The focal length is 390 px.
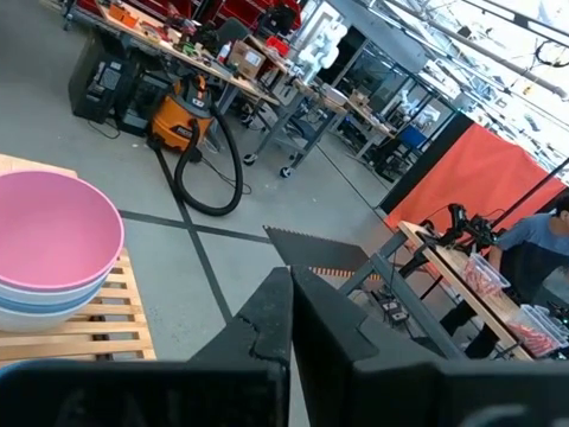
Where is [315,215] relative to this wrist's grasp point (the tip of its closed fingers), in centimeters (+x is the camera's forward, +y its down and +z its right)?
(392.5, 0.0, 31.3)

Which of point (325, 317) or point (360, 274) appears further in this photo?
point (360, 274)

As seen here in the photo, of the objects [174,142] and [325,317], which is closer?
[325,317]

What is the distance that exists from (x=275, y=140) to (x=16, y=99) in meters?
2.665

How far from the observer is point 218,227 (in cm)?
273.5

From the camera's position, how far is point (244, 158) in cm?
385.7

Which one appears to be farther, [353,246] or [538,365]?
[353,246]

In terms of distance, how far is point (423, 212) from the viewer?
16.432 ft

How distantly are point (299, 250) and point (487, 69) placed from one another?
11.464 ft

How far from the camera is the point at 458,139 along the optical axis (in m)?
4.882

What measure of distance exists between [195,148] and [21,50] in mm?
1568

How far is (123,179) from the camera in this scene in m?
2.440

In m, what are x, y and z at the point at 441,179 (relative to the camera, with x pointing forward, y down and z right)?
(4.934, -0.417, 1.925)

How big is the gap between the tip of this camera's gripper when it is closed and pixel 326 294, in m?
0.026

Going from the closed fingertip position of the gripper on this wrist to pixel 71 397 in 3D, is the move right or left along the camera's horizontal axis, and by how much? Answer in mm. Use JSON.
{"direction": "left", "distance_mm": 20}

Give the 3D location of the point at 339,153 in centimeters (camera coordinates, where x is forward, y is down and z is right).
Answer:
(636.6, -97.4, 87.6)

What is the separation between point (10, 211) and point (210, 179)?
2.822m

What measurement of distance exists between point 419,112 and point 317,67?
8.244 feet

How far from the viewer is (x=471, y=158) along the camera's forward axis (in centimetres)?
472.1

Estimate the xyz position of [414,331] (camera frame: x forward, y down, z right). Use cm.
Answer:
(276.1, 82.6, 89.8)

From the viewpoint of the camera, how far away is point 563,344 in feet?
6.899

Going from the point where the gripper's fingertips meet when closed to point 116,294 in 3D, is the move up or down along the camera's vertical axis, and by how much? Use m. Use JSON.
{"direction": "down", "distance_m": 0.092}

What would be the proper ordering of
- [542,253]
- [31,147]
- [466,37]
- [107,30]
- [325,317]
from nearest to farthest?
[325,317], [31,147], [542,253], [107,30], [466,37]

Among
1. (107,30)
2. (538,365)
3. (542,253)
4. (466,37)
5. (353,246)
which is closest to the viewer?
(538,365)

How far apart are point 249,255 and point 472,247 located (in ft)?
5.195

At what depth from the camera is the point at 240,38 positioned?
3455 millimetres

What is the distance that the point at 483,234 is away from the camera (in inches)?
108.03
